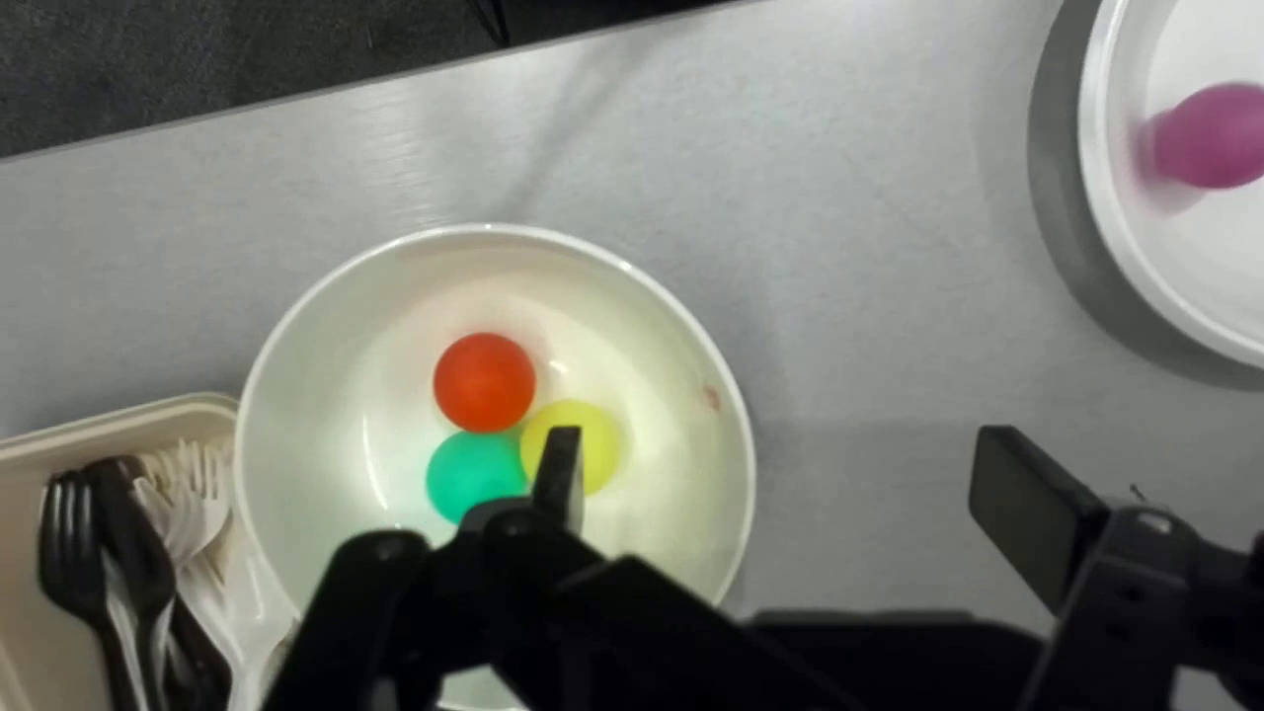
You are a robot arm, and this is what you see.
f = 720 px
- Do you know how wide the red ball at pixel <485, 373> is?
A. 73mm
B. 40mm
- B
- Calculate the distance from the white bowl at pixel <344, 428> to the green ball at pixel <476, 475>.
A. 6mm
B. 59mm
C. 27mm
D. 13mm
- B
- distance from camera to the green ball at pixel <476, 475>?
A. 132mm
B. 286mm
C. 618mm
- B
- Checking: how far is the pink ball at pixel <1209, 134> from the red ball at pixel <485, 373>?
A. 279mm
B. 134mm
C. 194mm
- A
